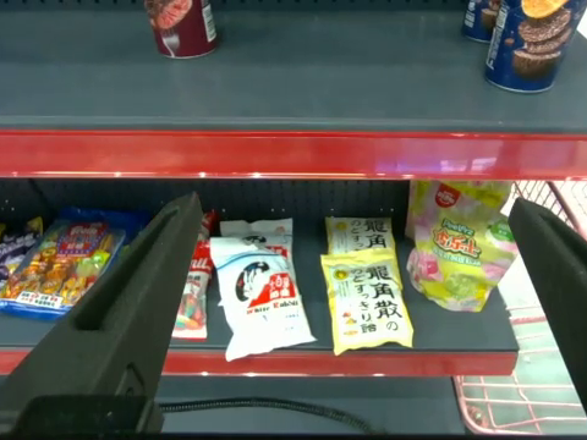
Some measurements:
If I'm looking through this camera, how far away is the spot at pixel x=383, y=160 (mm)?
320 mm
How far apart are the spot at pixel x=399, y=58 and the spot at pixel x=4, y=301 in real space, point to point (mm)?
669 mm
Give me the range from the camera to the spot at pixel x=399, y=58. (Unit: mm)
412 mm
The spot at pixel x=53, y=95 — depth (mm)?
378 mm
Looking at this photo, what's the depth of the spot at pixel x=4, y=301 (mm)?
658 mm
closer to camera: the spot at pixel x=234, y=242 or the spot at pixel x=455, y=80?
the spot at pixel x=455, y=80
Where along the depth axis is the spot at pixel x=531, y=132, counting from the camera (mm)?
306 mm
